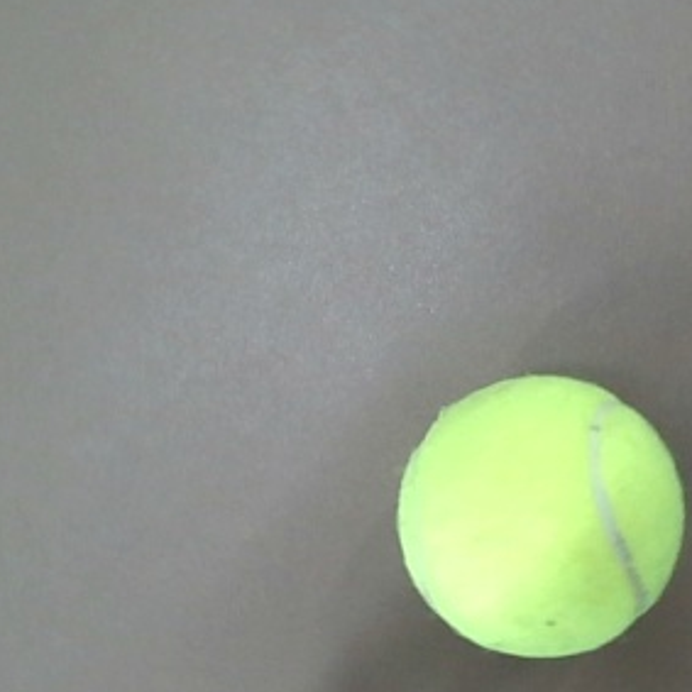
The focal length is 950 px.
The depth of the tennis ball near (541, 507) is 20.1 centimetres.
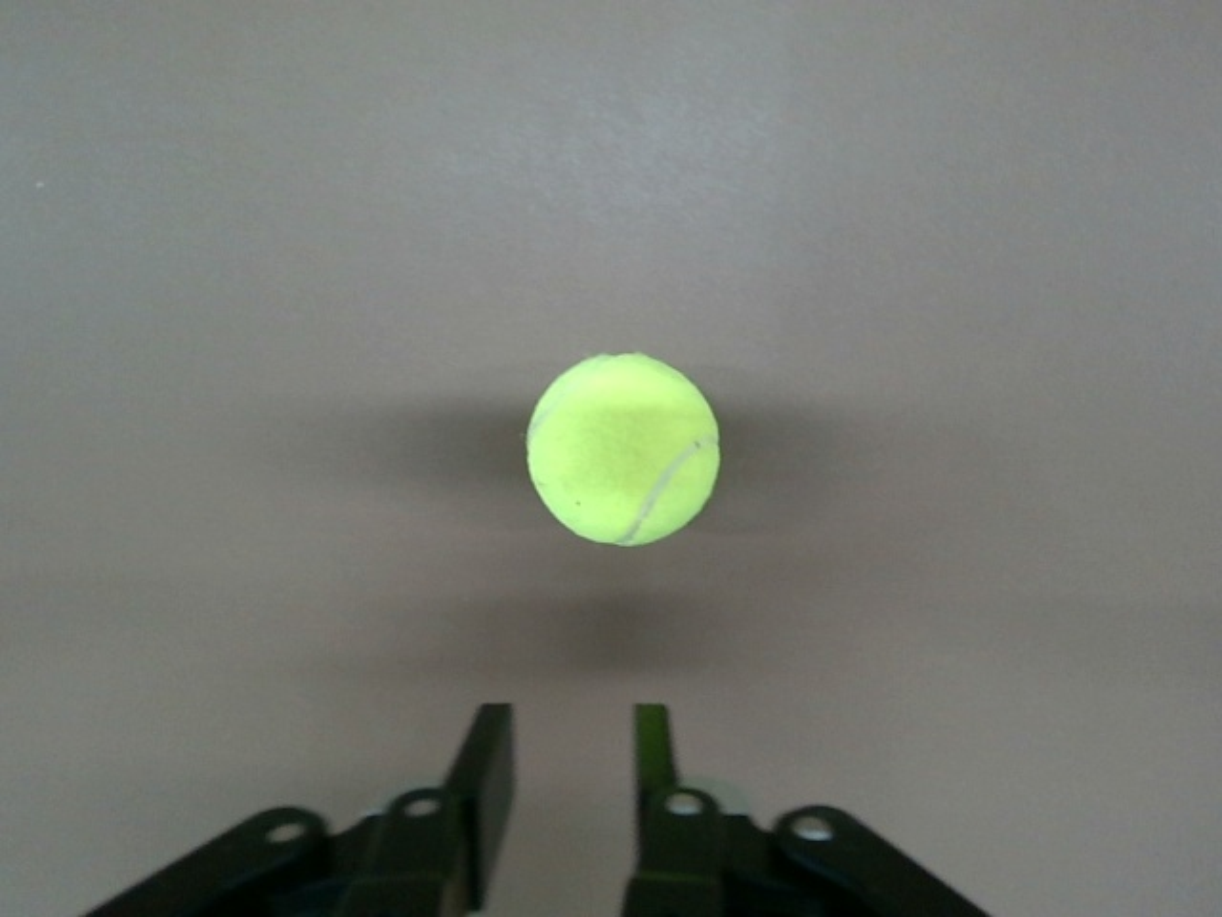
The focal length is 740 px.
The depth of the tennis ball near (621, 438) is 23.4 centimetres.
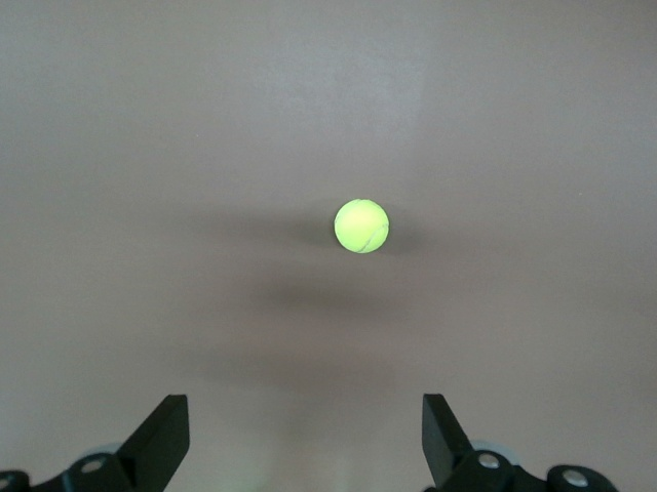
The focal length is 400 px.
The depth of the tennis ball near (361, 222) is 46.6 centimetres.
